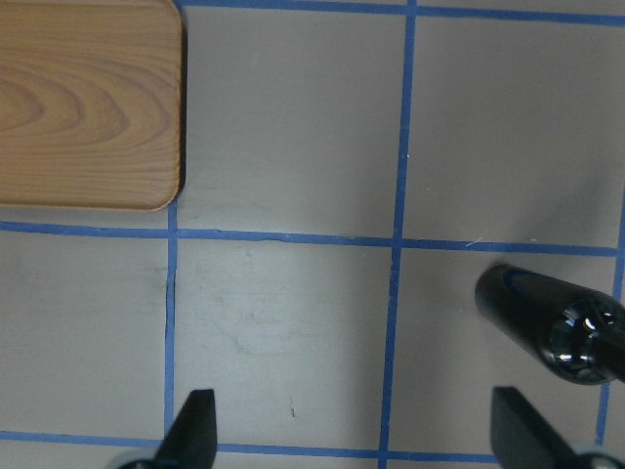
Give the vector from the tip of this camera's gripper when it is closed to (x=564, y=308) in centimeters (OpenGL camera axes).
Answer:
(17.2, 0.3, -17.4)

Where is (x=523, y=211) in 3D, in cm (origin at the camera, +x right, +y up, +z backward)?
(22.1, 2.4, -48.1)

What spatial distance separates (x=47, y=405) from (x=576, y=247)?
609 millimetres

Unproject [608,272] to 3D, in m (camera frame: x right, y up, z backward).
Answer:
(0.315, -0.041, -0.486)

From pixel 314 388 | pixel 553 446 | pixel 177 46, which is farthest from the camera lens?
pixel 314 388

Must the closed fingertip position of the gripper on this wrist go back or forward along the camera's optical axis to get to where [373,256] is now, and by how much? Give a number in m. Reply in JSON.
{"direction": "forward", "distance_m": 0.326}

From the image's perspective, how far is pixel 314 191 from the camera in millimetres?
481

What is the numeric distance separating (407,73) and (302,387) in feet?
1.166

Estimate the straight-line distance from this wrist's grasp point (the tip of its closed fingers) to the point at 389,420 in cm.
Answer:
38.0

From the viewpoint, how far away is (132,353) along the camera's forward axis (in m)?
0.499

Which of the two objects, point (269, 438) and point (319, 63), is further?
point (269, 438)

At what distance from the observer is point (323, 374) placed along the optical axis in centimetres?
49.9

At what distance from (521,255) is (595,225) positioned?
0.084 meters

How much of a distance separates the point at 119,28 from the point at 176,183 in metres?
0.168

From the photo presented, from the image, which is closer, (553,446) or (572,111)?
(553,446)

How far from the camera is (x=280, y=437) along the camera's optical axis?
0.506 metres

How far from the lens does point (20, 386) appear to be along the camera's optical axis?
1.653ft

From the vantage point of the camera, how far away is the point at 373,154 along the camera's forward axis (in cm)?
47.7

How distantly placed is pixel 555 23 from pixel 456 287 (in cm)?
29.1

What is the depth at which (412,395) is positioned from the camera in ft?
1.642

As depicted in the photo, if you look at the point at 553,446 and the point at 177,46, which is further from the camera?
the point at 177,46

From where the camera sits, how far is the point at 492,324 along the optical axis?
49.3cm

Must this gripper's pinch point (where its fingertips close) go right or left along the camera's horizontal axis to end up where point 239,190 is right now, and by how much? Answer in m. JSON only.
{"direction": "left", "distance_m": 0.094}

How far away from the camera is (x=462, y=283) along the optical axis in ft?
1.604

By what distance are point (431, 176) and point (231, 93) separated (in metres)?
0.227

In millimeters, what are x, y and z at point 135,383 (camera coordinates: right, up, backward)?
(-202, -167, -502)

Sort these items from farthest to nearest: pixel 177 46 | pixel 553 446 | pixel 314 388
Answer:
pixel 314 388
pixel 177 46
pixel 553 446
